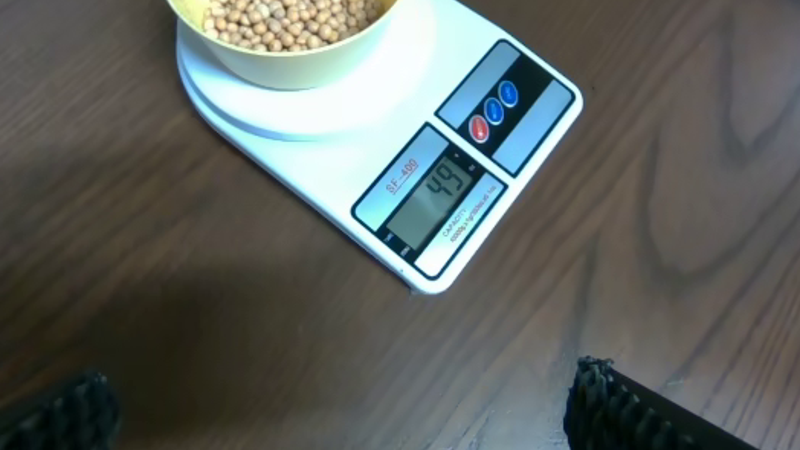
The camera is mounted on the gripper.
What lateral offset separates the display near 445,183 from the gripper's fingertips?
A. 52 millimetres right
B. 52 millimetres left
A
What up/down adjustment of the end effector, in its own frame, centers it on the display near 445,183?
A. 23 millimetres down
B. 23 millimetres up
A
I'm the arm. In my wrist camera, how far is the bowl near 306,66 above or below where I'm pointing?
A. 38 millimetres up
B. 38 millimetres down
A
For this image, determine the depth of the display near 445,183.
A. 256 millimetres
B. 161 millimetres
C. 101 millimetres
A
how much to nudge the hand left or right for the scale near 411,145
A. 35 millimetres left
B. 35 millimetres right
B
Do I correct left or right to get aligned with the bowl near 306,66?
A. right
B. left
B
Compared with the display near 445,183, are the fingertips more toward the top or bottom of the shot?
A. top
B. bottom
B
